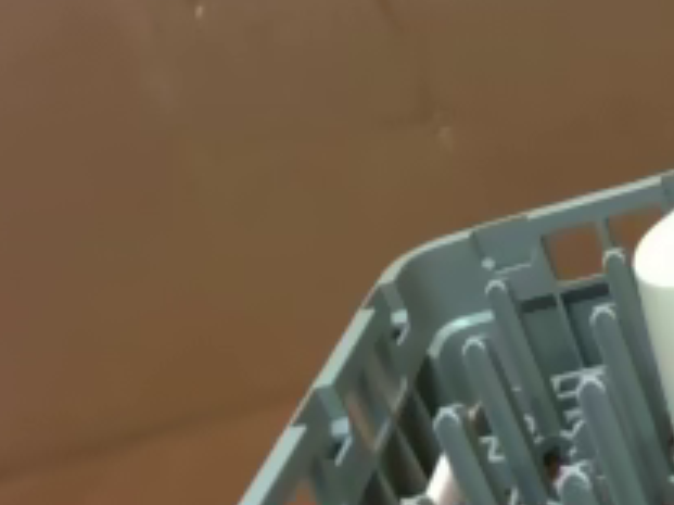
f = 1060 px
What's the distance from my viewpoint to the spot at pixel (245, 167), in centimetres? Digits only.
64.6

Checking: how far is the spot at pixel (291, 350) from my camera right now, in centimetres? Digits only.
68.5

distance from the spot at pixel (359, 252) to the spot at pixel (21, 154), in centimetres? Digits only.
20.8

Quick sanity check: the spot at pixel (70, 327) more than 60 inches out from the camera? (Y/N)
N.

